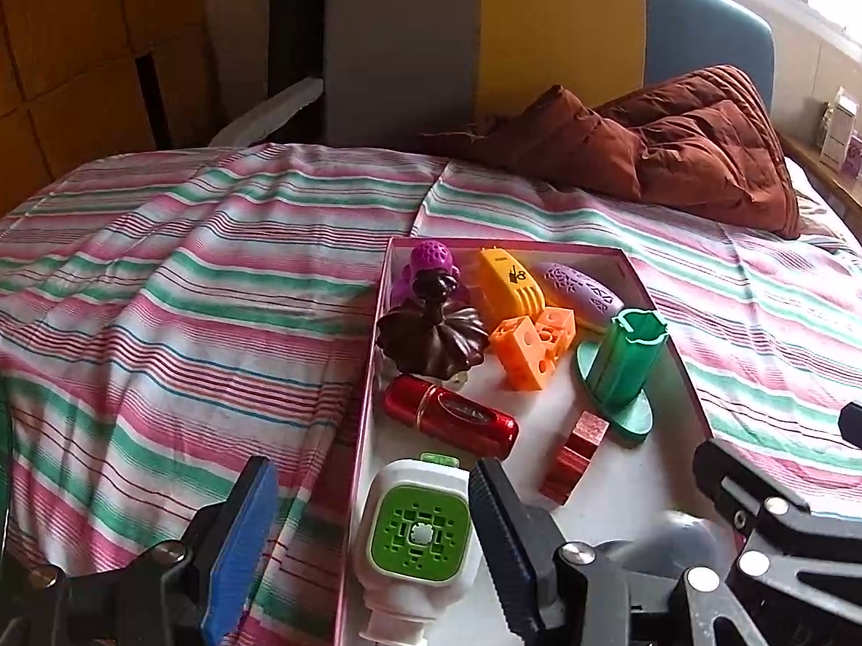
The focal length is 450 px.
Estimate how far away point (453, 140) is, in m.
0.498
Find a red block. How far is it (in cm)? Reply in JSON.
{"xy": [575, 457], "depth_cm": 18.7}
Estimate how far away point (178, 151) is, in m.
0.622
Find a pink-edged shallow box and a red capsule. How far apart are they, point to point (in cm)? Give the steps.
Pink-edged shallow box: pixel (352, 492), depth ≈ 18.7 cm
Red capsule: pixel (450, 415), depth ≈ 21.9 cm
Gap across the image ≈ 5.6 cm
Depth gap = 21.9 − 18.7 = 3.2 cm
Distance = √(gap across the image² + depth gap²) = √(5.6² + 3.2²) = 6.4 cm
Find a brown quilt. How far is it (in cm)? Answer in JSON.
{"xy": [673, 143], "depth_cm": 42.5}
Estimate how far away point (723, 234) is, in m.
0.393
